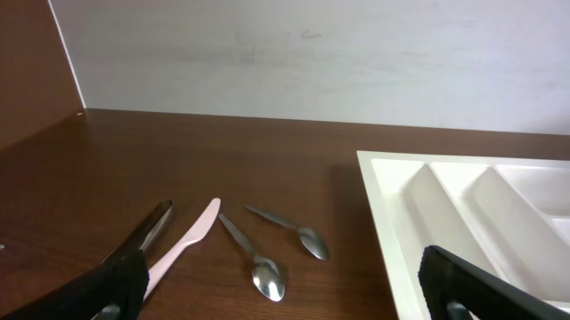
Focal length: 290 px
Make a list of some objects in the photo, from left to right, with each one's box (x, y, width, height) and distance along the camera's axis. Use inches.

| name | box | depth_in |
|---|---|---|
| pink plastic knife | [144, 198, 77, 102] | 13.5 |
| metal spoon | [218, 214, 67, 87] | 10.8 |
| metal spoon | [245, 205, 84, 55] | 12.4 |
| white cutlery tray | [358, 151, 212, 169] | 13.2 |

